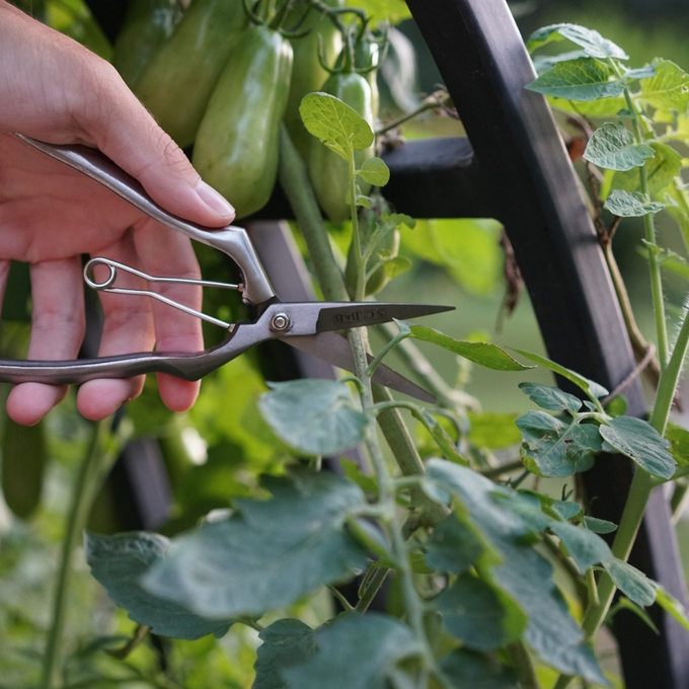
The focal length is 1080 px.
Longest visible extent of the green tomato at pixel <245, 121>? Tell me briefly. 3.9 in.
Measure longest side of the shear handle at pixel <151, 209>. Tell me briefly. About 5.9 in, I think.
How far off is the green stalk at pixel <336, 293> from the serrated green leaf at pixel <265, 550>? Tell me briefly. Estimated: 8.6 in.
